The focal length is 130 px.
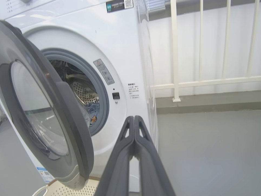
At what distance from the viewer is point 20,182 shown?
28.18 inches

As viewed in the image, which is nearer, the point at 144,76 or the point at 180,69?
the point at 144,76

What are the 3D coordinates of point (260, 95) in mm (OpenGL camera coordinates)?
(1063, 19, -1055)

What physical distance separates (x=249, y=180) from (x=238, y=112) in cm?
64.3

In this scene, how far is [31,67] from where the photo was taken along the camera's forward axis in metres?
0.195

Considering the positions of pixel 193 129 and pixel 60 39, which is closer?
pixel 60 39

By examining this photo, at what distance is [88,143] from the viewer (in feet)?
0.809

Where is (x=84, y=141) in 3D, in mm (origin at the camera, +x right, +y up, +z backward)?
(-82, -78, -239)

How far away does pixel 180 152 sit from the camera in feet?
2.430

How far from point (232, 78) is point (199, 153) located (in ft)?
2.307

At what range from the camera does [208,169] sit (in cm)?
61.2

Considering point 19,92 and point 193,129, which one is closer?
point 19,92

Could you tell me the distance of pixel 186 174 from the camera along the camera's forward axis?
0.612 meters

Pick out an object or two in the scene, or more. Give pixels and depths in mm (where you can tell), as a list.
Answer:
- white railing [200, 82]: 1073 mm
- steel drum [83, 92]

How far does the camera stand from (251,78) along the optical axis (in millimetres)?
1009

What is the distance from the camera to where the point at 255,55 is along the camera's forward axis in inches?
38.65

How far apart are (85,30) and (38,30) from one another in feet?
0.479

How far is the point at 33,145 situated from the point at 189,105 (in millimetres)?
1059
